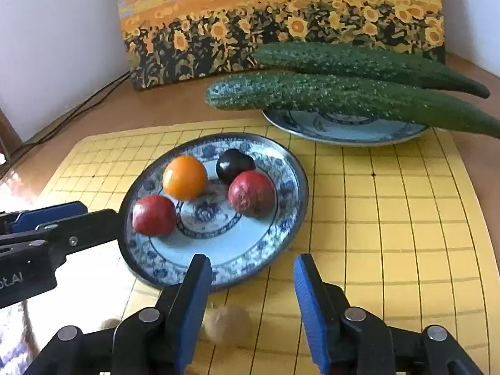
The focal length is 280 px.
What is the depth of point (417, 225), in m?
0.17
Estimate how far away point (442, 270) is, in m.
0.14
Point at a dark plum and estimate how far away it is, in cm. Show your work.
Location: (234, 165)
Edges: (217, 175), (247, 155)
Size in pixels = sqrt((247 - 217)^2 + (175 - 155)^2) = 36 px
Actual size ≈ 2.7 cm
Distance = focal length * actual size / size in pixels = 280 * 2.7 / 36 = 21.0 cm
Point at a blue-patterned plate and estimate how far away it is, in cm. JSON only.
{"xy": [292, 180], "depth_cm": 20.5}
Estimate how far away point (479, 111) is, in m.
0.17
